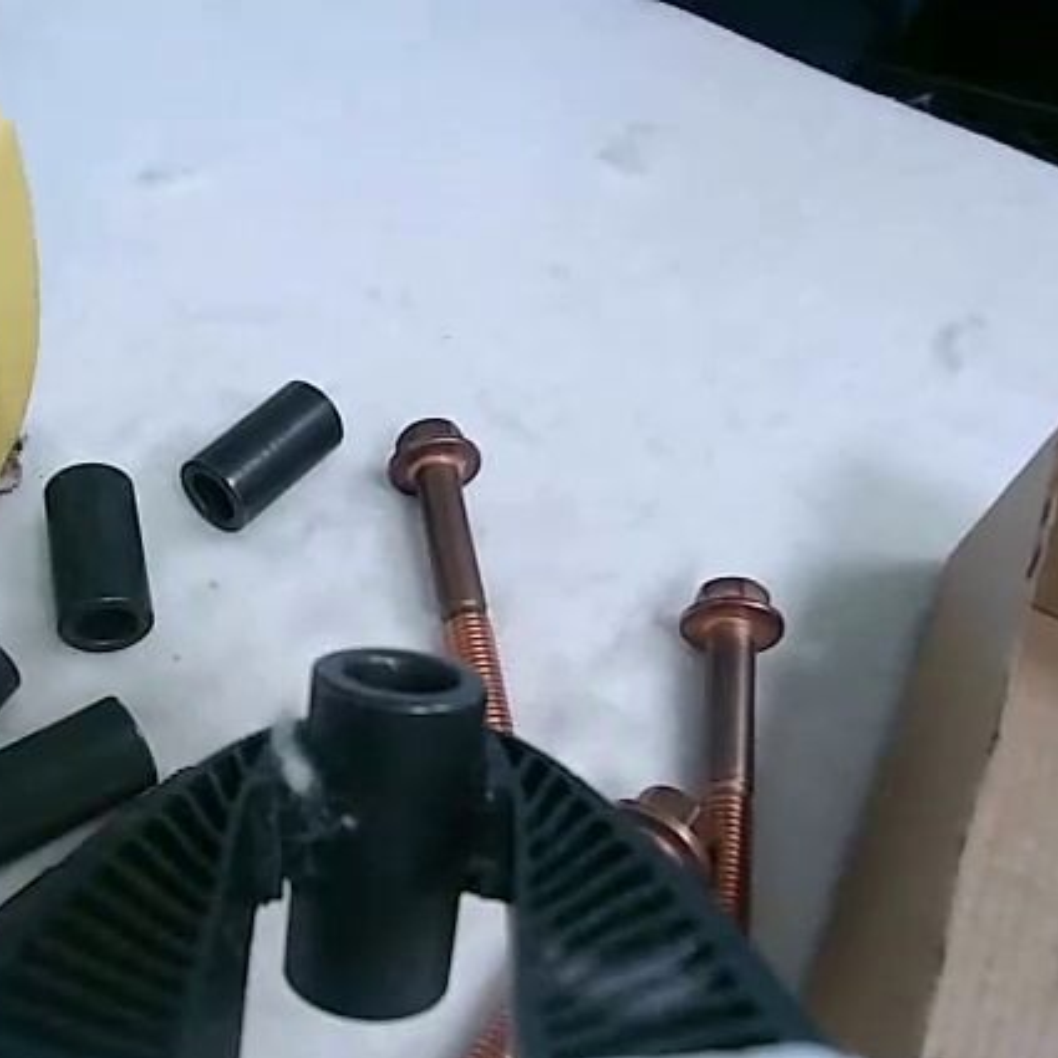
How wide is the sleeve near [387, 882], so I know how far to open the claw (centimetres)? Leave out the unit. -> 2.2
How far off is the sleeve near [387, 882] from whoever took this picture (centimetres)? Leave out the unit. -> 12.2
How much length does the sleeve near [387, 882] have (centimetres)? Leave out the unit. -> 4.2
